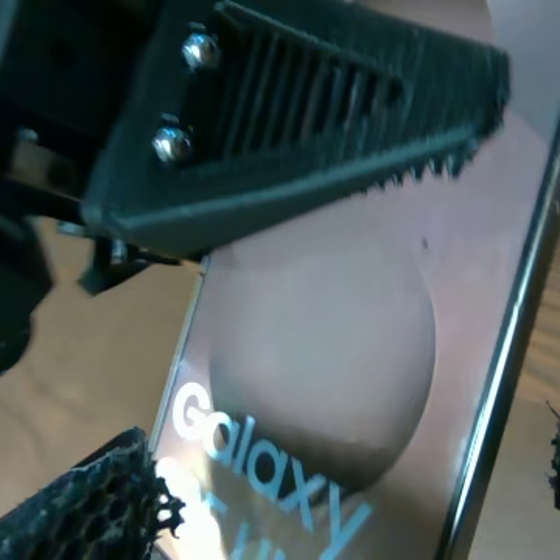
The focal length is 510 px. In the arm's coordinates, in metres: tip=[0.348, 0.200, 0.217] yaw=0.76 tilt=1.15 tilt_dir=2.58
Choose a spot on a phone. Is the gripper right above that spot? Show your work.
Phone: at (347, 363)
Spot straight below the gripper: (336, 462)
Offset right in the picture ≈ 0.009 m
Offset up in the picture ≈ 0.014 m
Picture right, in the arm's axes = (cos(yaw), sin(yaw)) = (cos(0.76), sin(0.76)) = (0.725, 0.689)
Picture up, in the arm's axes = (-sin(yaw), cos(yaw)) = (-0.689, 0.725)
Move = offset right × picture right + offset up × picture up = 0.009 × (0.725, 0.689) + 0.014 × (-0.689, 0.725) = (-0.003, 0.016) m
New position = tip + move = (0.348, 0.200) + (-0.003, 0.016) = (0.345, 0.216) m
Distance to move = √((-0.003)² + 0.016²) = 0.016 m
Lined up (within 0.02 m)? 0.016 < 0.02, so yes
